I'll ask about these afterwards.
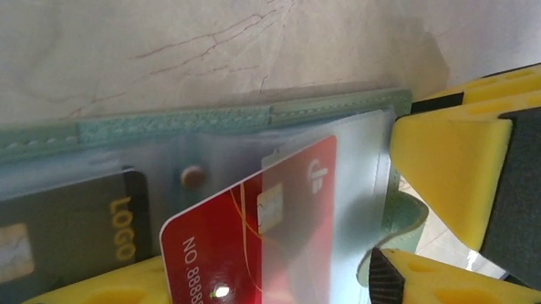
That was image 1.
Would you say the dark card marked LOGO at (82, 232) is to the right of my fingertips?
No
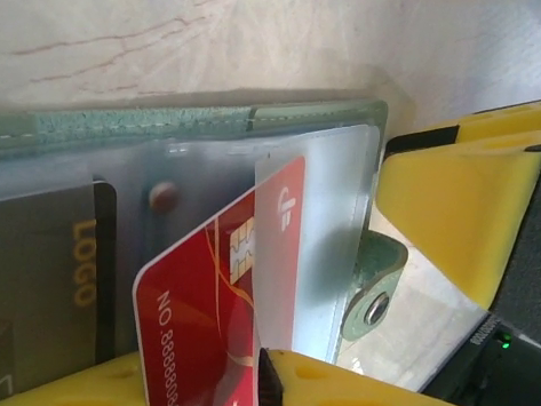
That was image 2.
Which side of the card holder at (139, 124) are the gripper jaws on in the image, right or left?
Right
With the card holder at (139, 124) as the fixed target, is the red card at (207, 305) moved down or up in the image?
Up
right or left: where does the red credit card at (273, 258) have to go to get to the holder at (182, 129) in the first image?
Left
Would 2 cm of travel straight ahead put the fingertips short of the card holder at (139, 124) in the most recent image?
No
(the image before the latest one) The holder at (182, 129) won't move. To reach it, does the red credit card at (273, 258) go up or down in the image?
Up
